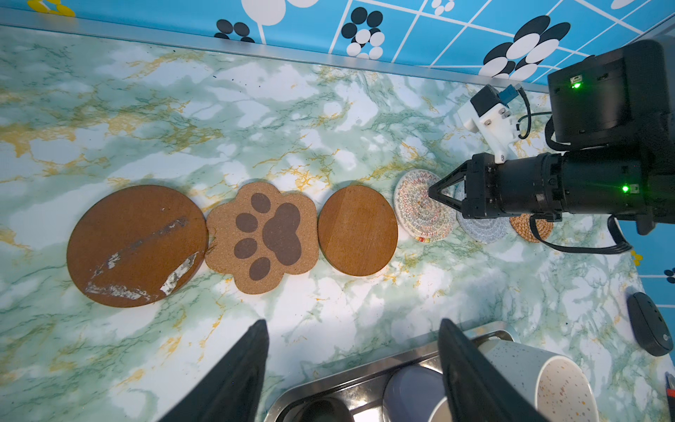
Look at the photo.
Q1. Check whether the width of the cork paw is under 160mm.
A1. Yes

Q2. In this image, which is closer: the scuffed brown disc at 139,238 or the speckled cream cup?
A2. The closer one is the scuffed brown disc.

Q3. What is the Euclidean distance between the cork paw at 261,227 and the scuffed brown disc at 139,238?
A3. My estimate is 114mm.

